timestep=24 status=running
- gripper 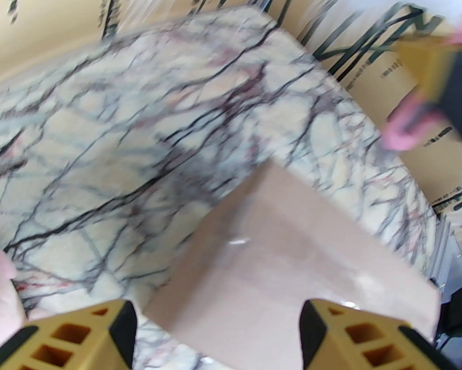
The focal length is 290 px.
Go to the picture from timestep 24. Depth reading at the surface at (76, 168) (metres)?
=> about 0.298 m
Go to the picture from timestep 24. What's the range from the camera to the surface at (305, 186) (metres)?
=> about 0.197 m
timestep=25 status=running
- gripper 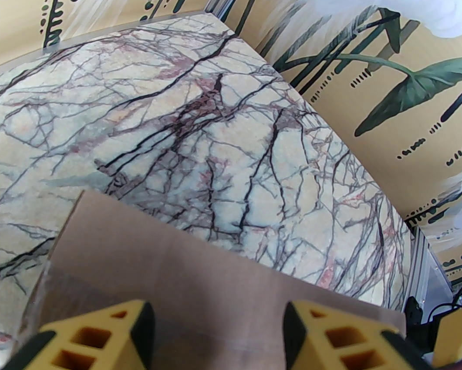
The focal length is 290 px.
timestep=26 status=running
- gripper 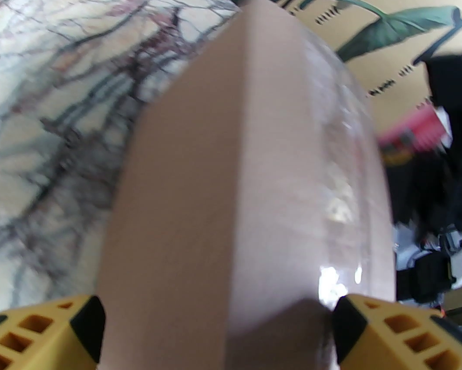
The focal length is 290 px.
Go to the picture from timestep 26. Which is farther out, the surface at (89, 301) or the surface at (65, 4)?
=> the surface at (65, 4)
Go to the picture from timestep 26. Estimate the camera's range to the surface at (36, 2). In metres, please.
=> about 0.220 m
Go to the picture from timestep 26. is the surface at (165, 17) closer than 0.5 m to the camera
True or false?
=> true
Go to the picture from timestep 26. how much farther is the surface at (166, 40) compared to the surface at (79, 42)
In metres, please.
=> about 0.079 m
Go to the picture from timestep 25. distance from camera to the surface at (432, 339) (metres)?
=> about 0.324 m
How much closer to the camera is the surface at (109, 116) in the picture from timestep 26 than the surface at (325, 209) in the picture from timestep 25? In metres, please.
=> 0.191 m
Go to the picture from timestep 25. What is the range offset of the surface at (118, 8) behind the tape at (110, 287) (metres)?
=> about 0.288 m
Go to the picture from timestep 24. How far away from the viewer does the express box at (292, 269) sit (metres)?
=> about 0.161 m
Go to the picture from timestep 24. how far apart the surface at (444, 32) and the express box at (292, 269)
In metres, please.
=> about 0.580 m
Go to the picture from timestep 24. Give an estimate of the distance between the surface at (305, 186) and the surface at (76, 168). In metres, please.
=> about 0.250 m
